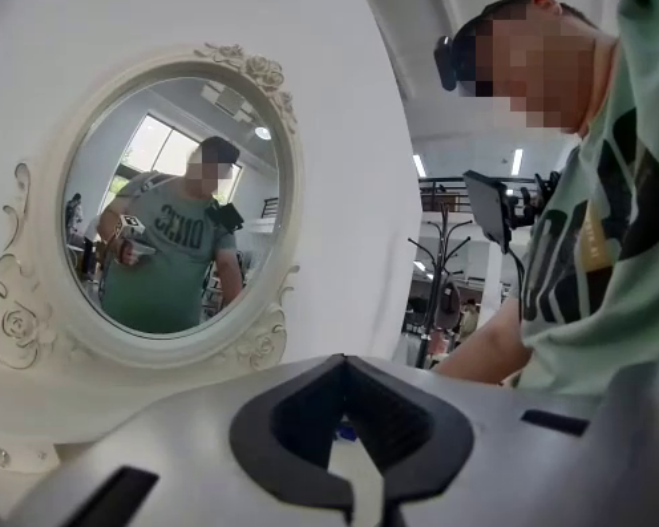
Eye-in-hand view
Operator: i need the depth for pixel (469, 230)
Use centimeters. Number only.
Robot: 295.4
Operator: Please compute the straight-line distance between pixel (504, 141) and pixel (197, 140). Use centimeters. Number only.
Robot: 620.2
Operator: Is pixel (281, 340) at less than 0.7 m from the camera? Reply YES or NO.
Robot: YES
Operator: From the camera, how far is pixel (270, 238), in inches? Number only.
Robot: 20.8
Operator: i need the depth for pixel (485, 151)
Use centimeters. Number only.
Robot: 387.4
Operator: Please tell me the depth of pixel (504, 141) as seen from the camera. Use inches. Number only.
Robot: 135.3
